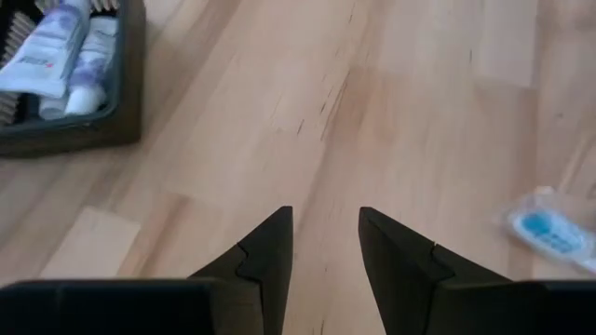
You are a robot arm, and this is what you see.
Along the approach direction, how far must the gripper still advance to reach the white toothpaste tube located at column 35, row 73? 10.6 cm
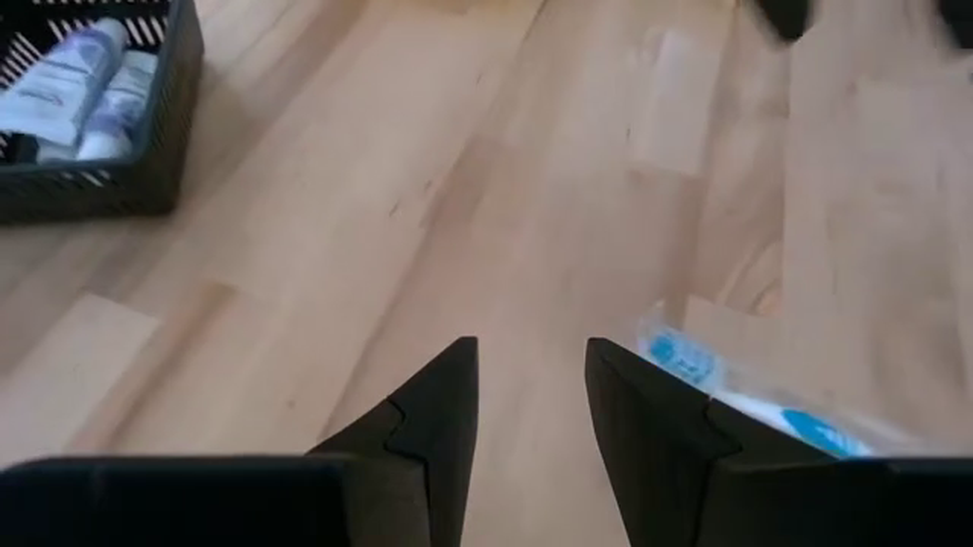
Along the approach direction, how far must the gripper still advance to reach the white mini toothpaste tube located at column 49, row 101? 15.8 cm
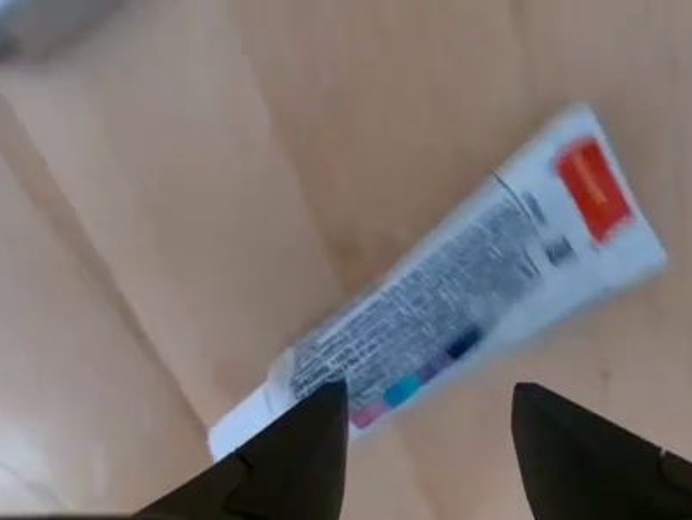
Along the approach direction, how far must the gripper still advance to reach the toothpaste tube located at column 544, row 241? 1.1 cm
